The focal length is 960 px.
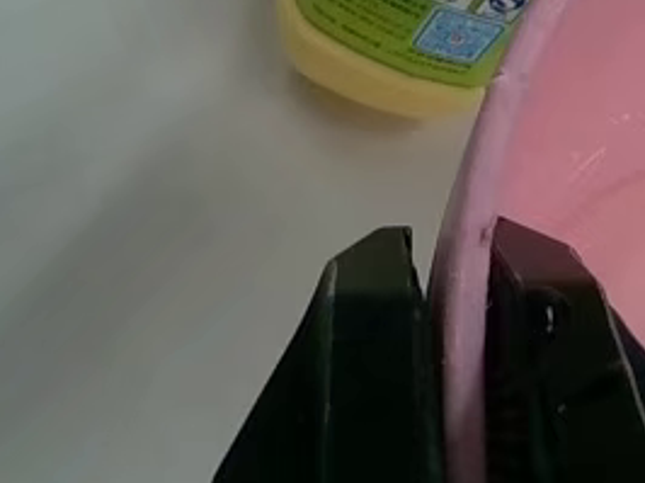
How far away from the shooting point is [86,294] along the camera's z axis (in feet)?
0.77

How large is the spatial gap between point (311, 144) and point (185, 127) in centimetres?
3.3

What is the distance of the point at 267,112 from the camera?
10.17 inches

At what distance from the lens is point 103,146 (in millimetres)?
246

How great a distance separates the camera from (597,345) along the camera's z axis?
0.07m

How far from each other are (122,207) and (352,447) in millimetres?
187

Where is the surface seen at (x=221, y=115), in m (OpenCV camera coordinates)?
(-0.026, -0.034, 0.256)

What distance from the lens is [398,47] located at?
8.29 inches

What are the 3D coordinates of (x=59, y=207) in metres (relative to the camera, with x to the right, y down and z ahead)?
(-0.063, -0.009, 0.239)

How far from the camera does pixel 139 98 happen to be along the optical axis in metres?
0.25

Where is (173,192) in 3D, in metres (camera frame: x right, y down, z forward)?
(-0.037, -0.013, 0.247)

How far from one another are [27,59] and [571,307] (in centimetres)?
20.4

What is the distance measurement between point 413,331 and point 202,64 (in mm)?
198

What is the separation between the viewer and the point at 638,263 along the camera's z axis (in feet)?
0.44

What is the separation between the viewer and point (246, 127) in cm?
25.6

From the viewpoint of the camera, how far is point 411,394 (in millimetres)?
67
